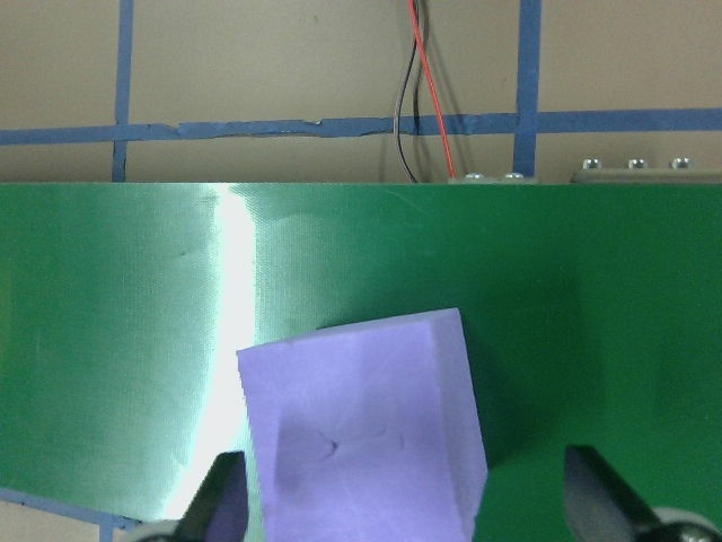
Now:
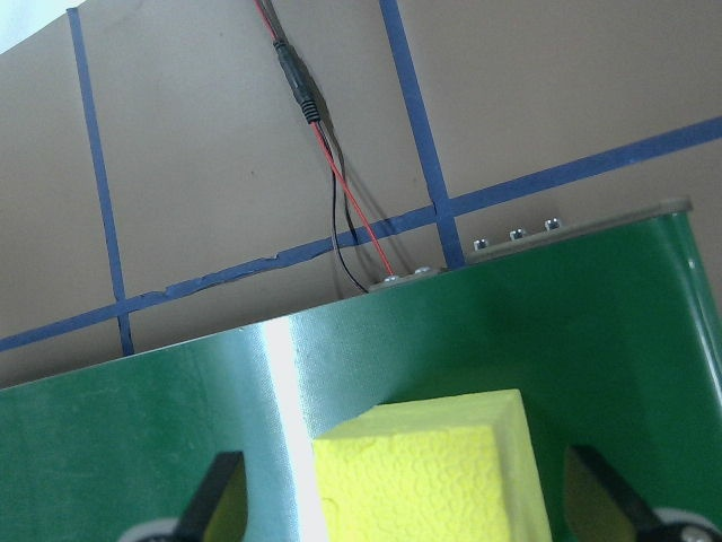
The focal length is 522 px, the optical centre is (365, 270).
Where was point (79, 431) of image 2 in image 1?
[56, 251]
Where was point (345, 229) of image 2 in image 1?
[409, 114]
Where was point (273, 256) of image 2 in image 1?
[316, 122]
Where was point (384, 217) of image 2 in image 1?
[457, 112]
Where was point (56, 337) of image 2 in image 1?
[34, 146]
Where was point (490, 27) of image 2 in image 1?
out of view
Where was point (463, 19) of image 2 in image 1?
out of view
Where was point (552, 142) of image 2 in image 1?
[672, 81]
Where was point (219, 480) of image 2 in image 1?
on the gripper
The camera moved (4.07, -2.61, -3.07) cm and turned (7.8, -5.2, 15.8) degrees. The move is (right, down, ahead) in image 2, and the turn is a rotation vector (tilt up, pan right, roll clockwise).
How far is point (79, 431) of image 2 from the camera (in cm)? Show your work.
In image 1: (56, 251)
Lens distortion: small
Without the rotation = (56, 251) rotated by (-7.8, 5.2, -15.8) degrees = (128, 397)
Shift in x = 128 − 79 = 49 px
Pixels from centre = 128 − 365 = -237 px
Depth = (focal length × move right − pixels from centre × move ahead) / shift = (522 × 4.07 − (-237) × (-3.07)) / 49 = (2124.54 − 727.59) / 49 = 1396.95 / 49 = 28.5 cm
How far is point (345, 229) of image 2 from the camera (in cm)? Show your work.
In image 1: (409, 114)
Lens distortion: small
Without the rotation = (409, 114) rotated by (-7.8, 5.2, -15.8) degrees = (421, 175)
Shift in x = 421 − 345 = 76 px
Pixels from centre = 421 − 365 = 56 px
Depth = (focal length × move right − pixels from centre × move ahead) / shift = (522 × 4.07 − 56 × (-3.07)) / 76 = (2124.54 − (-171.92)) / 76 = 2296.46 / 76 = 30.2 cm
